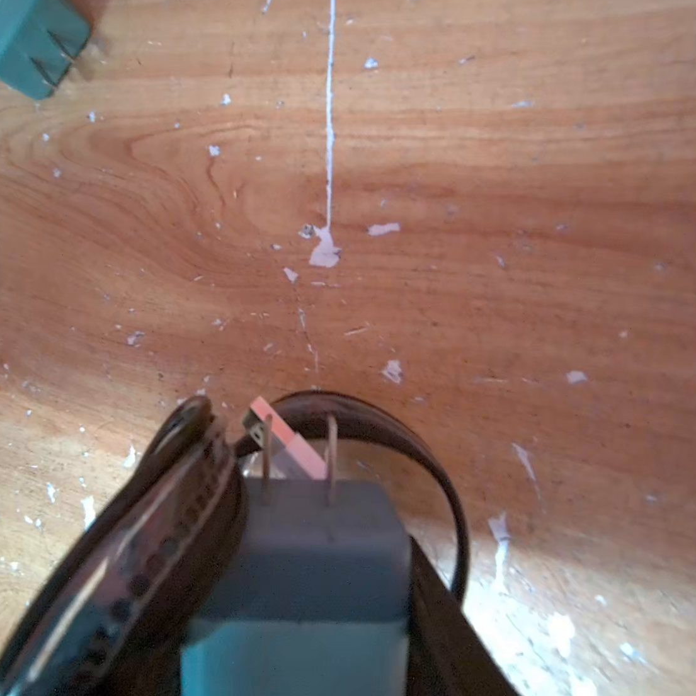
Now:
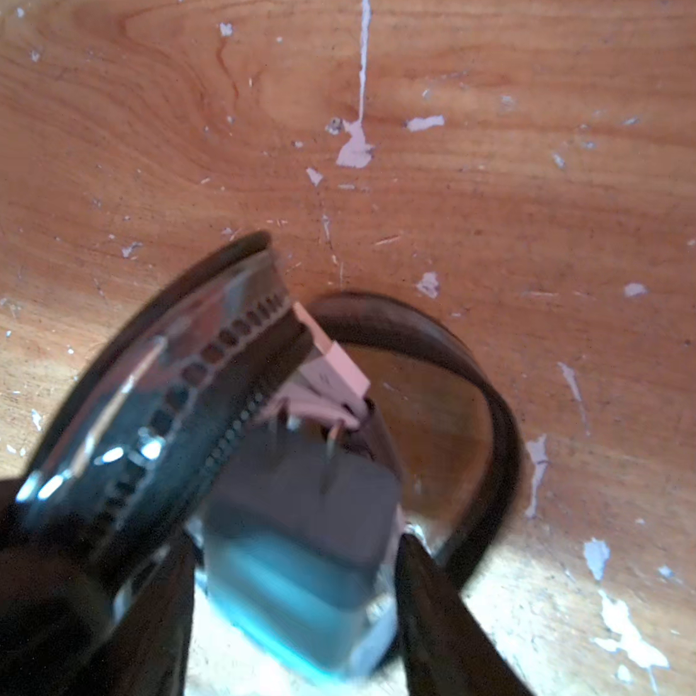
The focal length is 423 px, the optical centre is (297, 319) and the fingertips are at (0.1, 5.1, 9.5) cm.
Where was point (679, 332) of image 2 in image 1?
[620, 416]
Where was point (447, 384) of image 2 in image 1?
[411, 466]
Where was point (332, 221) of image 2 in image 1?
[307, 314]
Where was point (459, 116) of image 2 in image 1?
[412, 223]
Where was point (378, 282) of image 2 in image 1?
[349, 369]
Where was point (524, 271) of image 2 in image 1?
[477, 360]
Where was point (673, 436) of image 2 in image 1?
[622, 515]
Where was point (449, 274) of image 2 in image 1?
[410, 361]
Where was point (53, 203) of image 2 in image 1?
[69, 297]
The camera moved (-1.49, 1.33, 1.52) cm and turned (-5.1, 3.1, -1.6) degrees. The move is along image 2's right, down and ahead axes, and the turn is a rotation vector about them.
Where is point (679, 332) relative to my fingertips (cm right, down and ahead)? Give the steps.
Same point in image 1: (620, 416)
Lens distortion: small
With the camera's turn undone = (620, 416) rotated by (5.1, -3.1, 1.6) degrees = (578, 382)
Disparity in x = 578 − 679 = -101 px
Pixels from centre = 578 − 297 = 281 px
Depth = (focal length × move right − pixels from centre × move ahead) ÷ disparity = (423 × (-1.49) − 281 × 1.52) ÷ (-101) = (-630.27 − 427.12) ÷ (-101) = -1057.39 ÷ (-101) = 10.5 cm
Right of the camera = (x − centre x) × depth ÷ focal length = (679 − 297) × 10.5 ÷ 423 = 9.5 cm
Down from the camera = (y − centre y) × depth ÷ focal length = (332 − 319) × 10.5 ÷ 423 = 0.3 cm
Offset = (right, down, depth) − fingertips = (9.5, 0.3, 10.5) − (0.1, 5.1, 9.5) = (9.4, -4.8, 1.0) cm
Between the fingers? no
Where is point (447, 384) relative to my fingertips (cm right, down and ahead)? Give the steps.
Same point in image 1: (411, 466)
Lens distortion: small
With the camera's turn undone = (411, 466) rotated by (5.1, -3.1, 1.6) degrees = (381, 426)
Disparity in x = 381 − 447 = -66 px
Pixels from centre = 381 − 297 = 84 px
Depth = (focal length × move right − pixels from centre × move ahead) ÷ disparity = (423 × (-1.49) − 84 × 1.52) ÷ (-66) = (-630.27 − 127.68) ÷ (-66) = -757.95 ÷ (-66) = 11.5 cm
Right of the camera = (x − centre x) × depth ÷ focal length = (447 − 297) × 11.5 ÷ 423 = 4.1 cm
Down from the camera = (y − centre y) × depth ÷ focal length = (384 − 319) × 11.5 ÷ 423 = 1.8 cm
Offset = (right, down, depth) − fingertips = (4.1, 1.8, 11.5) − (0.1, 5.1, 9.5) = (4.0, -3.3, 2.0) cm
Between the fingers? no
